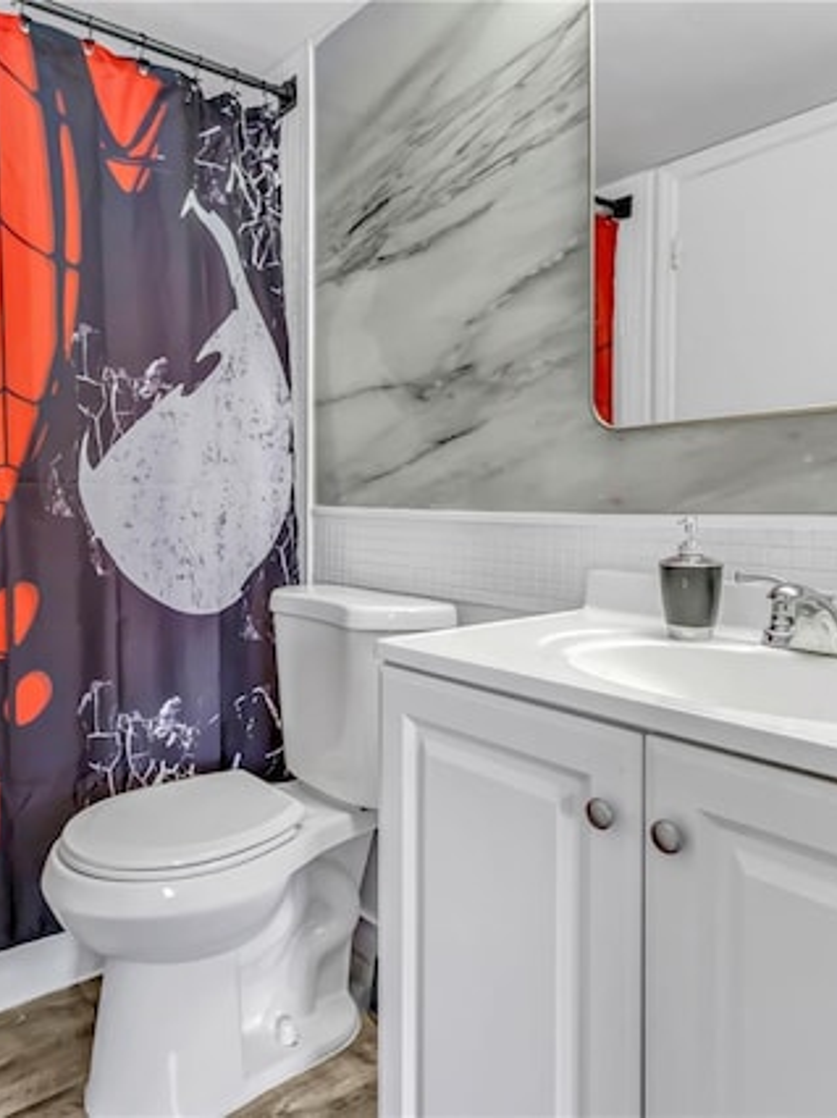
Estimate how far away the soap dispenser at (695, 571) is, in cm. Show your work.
Opposite edges: (690, 516), (690, 640)
True size: about 16.2 cm
Size in pixels = 640 - 516 = 124 px
Focal length: about 790 px
Distance = focal length * true size / size in pixels = 790 * 16.2 / 124 = 103.2 cm
